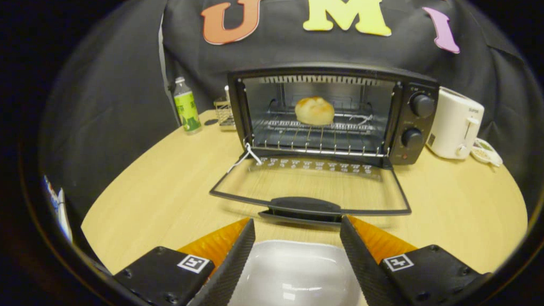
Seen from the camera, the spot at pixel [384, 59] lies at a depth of 43 centimetres.
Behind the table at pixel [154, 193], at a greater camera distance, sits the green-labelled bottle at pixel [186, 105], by 18 centimetres.
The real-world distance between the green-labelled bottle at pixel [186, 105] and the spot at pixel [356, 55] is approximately 59 centimetres.
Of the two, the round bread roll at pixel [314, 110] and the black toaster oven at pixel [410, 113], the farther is the round bread roll.
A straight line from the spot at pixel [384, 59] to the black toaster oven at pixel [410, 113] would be 46 centimetres long.
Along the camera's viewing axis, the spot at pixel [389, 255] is 6 centimetres out.
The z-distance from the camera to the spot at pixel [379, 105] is 25 centimetres.
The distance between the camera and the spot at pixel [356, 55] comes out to 46 centimetres.
